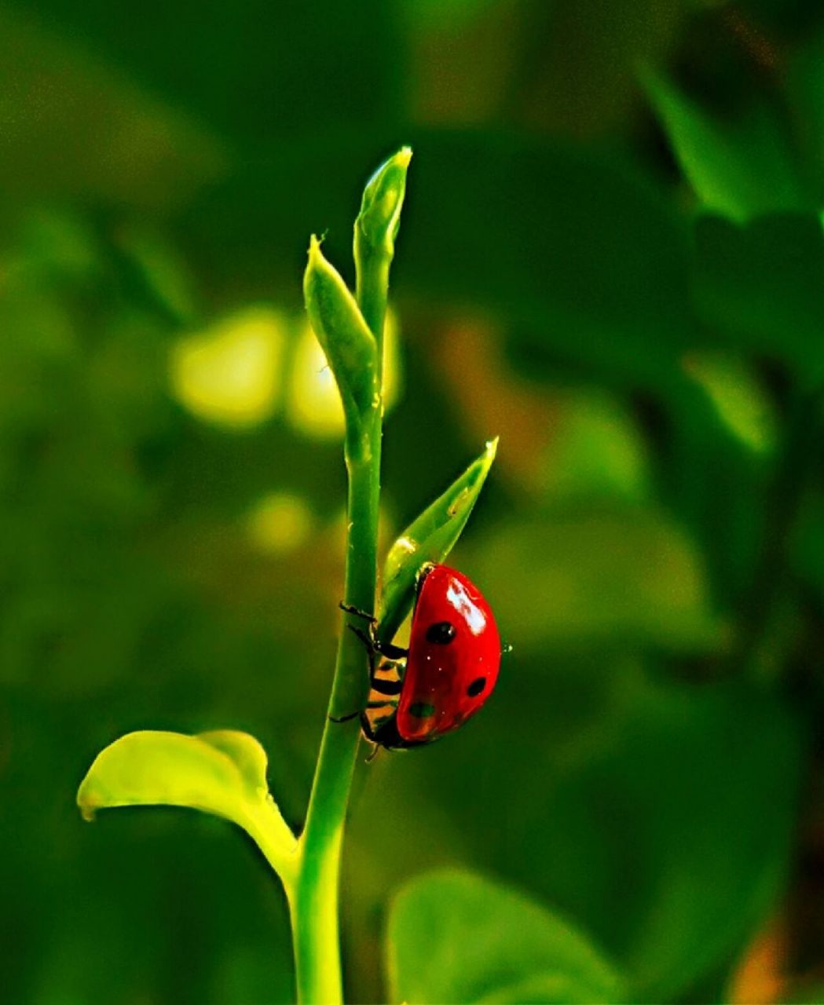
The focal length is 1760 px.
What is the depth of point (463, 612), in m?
0.072
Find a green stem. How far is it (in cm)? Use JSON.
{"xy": [335, 747], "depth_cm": 5.7}
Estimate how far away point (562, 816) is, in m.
0.101
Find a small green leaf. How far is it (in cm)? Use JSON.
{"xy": [192, 784], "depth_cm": 6.0}
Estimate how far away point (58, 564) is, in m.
0.103
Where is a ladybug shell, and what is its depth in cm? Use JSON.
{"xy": [447, 656], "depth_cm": 7.2}
